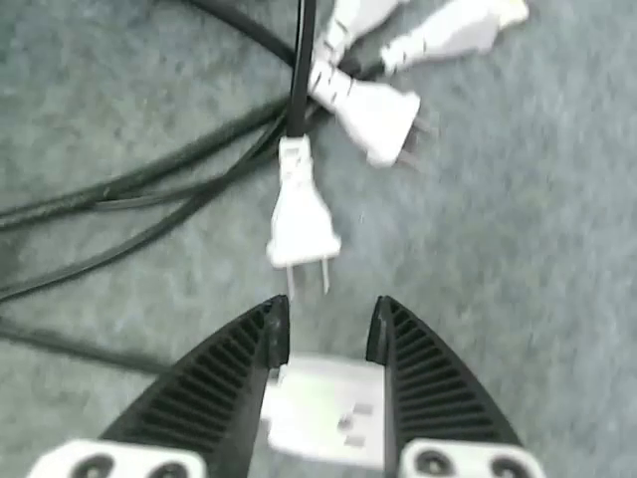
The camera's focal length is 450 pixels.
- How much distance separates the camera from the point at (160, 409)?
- 3.4 inches
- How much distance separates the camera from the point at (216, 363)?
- 4.0 inches
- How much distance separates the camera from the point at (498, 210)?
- 7.7 inches
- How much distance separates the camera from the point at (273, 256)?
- 6.6 inches
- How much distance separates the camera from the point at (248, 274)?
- 6.7 inches
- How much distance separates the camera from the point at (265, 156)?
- 6.4 inches
